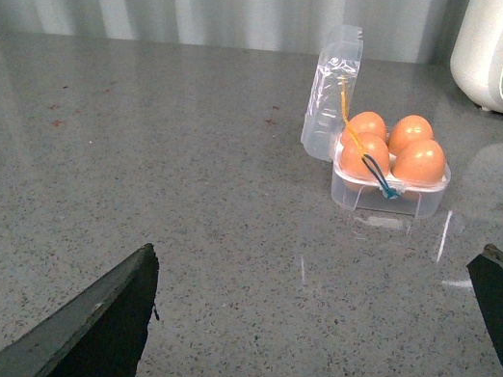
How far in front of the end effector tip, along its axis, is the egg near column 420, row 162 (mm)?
199
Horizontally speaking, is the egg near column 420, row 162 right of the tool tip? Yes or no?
yes
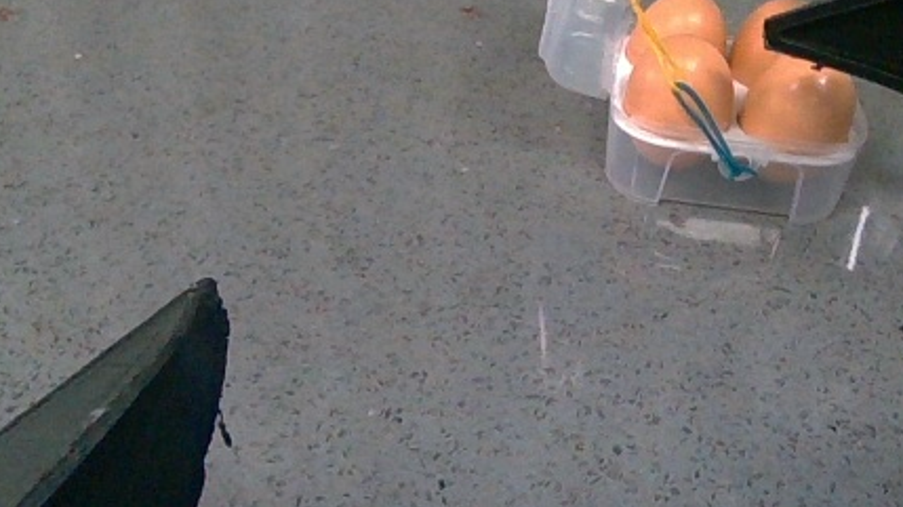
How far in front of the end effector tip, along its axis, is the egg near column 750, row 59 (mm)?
241
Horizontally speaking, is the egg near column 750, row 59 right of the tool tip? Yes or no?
yes
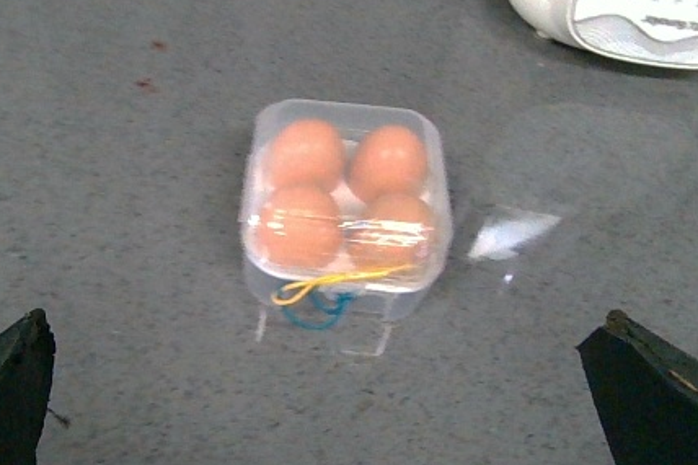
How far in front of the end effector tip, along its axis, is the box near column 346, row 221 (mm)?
181
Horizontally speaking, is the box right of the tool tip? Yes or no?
yes
